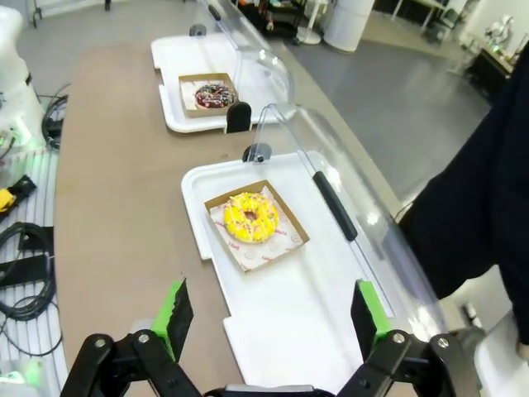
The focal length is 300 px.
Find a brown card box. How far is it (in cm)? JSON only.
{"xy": [193, 113], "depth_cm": 63.0}
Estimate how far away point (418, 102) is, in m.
2.81
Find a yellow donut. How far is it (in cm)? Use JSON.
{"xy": [250, 214], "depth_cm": 51.9}
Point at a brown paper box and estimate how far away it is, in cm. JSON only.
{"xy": [256, 188], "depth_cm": 54.5}
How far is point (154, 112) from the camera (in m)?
0.65
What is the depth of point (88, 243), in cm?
44.9
